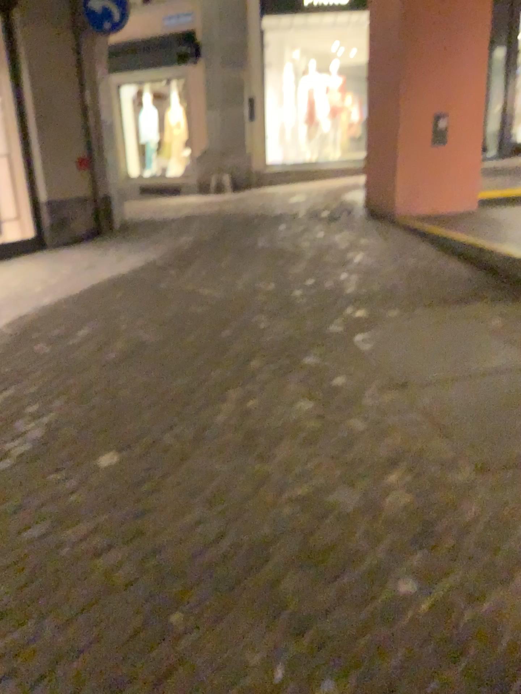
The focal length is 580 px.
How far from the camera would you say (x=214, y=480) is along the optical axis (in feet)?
7.34

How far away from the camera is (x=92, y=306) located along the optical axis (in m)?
4.64

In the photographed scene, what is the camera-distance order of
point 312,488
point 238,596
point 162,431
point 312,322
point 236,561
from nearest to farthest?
point 238,596, point 236,561, point 312,488, point 162,431, point 312,322

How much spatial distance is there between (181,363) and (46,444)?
95 cm

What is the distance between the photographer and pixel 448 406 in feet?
8.48

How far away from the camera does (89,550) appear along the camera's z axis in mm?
1911

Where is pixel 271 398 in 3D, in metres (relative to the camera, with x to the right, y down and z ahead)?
(0.06, 0.29, 2.85)

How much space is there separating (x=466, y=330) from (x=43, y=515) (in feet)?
7.97

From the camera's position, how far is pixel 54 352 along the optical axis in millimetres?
3764

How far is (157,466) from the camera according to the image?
2.36m

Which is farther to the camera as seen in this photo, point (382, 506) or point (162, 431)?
point (162, 431)

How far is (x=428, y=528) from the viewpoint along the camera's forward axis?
1.87 m

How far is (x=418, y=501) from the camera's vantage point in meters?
2.00

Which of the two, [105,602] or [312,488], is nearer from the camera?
[105,602]

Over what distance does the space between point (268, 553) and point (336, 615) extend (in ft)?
1.07

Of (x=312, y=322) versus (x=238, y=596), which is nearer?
(x=238, y=596)

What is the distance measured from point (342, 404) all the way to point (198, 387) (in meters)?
0.77

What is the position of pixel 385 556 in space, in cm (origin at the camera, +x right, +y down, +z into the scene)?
(38, 66, 177)

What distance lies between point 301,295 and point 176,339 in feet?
3.45

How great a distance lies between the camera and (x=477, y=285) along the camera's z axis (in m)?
4.12

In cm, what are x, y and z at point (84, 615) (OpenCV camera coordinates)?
(-50, 78, 166)

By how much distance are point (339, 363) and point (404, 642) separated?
179 centimetres

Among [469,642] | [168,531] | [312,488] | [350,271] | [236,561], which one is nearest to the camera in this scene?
[469,642]
